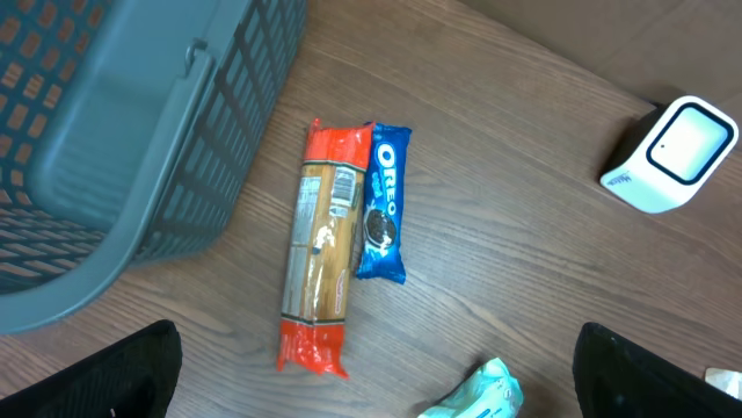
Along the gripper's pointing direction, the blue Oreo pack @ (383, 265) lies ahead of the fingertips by 29.8cm.
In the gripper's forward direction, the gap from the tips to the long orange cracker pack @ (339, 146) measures 35.9cm.
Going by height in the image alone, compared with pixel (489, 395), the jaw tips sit higher.
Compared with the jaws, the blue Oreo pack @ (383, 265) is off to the right.
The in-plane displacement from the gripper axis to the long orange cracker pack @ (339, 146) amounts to 4.0cm left and 5.7cm down.
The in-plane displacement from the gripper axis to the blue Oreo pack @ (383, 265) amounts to 1.2cm right and 18.0cm down.
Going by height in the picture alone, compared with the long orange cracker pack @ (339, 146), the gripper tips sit lower.
